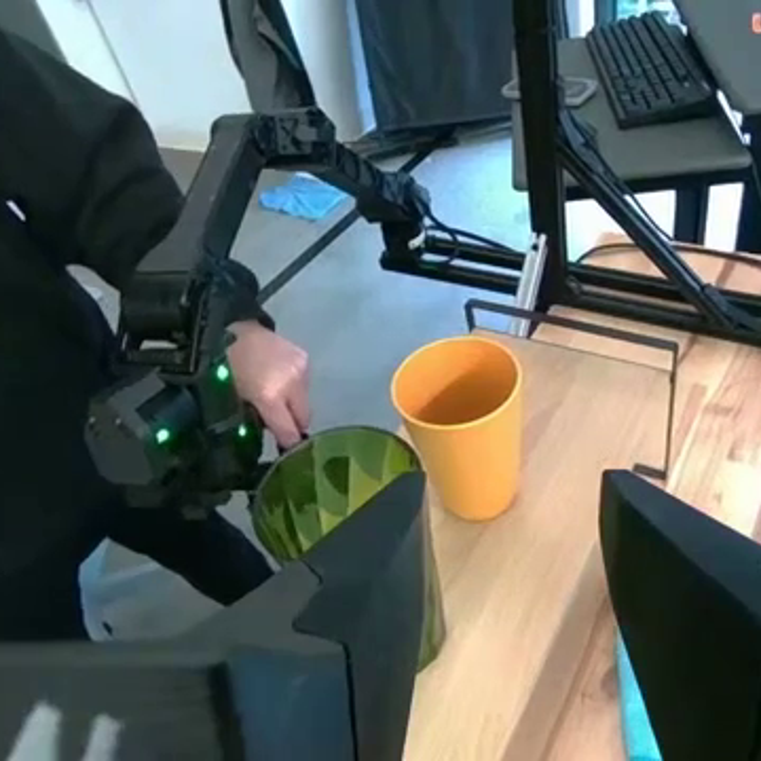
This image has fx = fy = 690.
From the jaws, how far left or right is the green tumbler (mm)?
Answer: left by 80 mm
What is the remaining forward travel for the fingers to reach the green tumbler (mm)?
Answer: 247 mm
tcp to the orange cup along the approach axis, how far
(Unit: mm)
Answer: 364 mm
